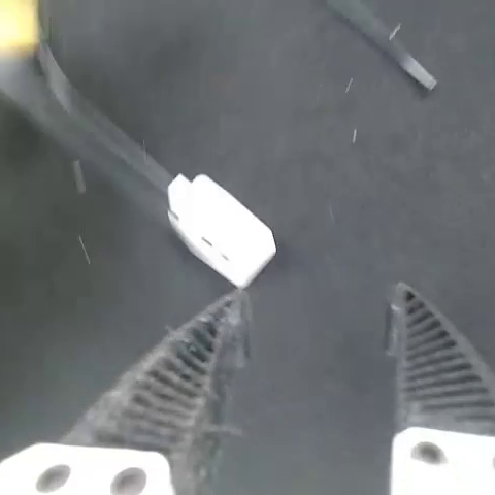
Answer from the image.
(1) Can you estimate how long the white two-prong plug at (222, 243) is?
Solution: 2.5 inches.
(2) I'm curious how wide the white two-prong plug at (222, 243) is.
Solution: 1.4 inches.
